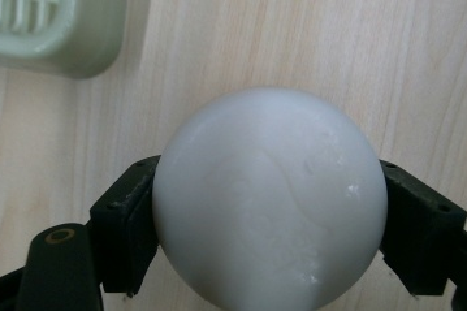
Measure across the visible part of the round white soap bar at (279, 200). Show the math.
Real size ≈ 6.1 cm
Edge pixels: (154, 200), (385, 200)
Size in the image = 385 - 154 = 231 px
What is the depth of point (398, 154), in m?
0.131
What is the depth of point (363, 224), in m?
0.069
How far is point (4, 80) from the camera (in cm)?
13.2
